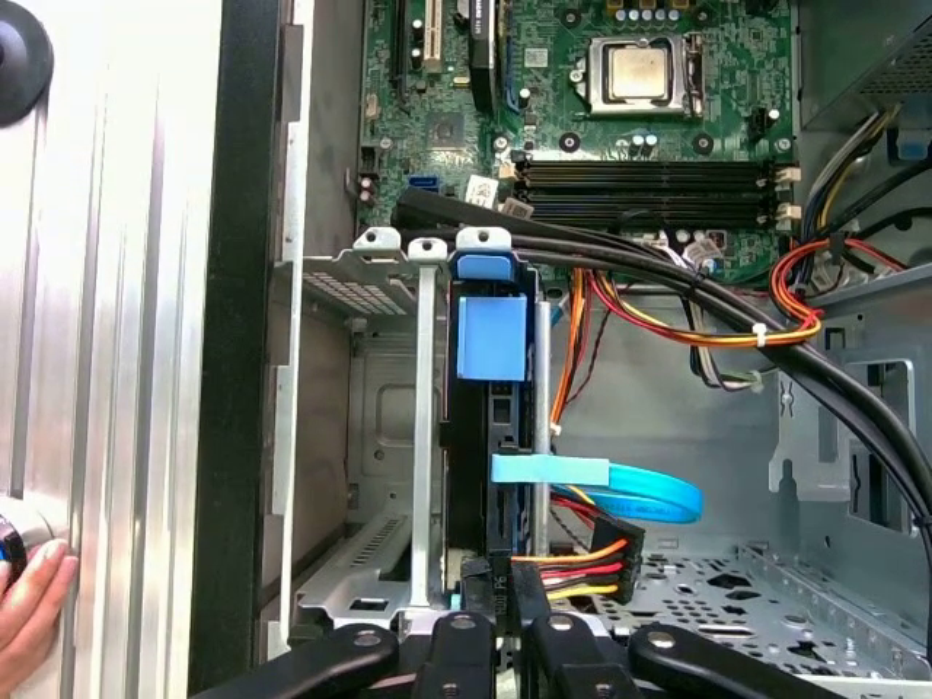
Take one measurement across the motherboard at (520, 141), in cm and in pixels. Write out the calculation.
Real span ≈ 24.6 cm
Endpoints: (361, 141), (792, 141)
Apparent span = 792 - 361 = 431 px
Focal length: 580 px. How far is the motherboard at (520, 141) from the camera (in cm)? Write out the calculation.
Distance = focal length × real span / apparent span = 580 × 24.6 / 431 = 33.1 cm
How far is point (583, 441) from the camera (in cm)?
33.6
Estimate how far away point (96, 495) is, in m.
0.347
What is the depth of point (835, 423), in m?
0.268
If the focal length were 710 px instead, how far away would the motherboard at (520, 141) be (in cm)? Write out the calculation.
Distance = focal length × real span / apparent span = 710 × 24.6 / 431 = 40.5 cm
